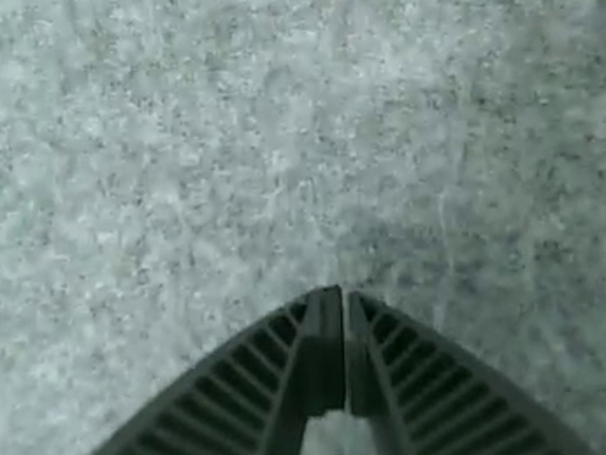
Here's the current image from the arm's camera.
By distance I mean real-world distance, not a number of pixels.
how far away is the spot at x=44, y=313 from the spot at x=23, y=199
1.0in

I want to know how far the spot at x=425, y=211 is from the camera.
6.4in

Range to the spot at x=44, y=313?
6.7in

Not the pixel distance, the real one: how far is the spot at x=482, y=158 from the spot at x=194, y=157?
2.4in

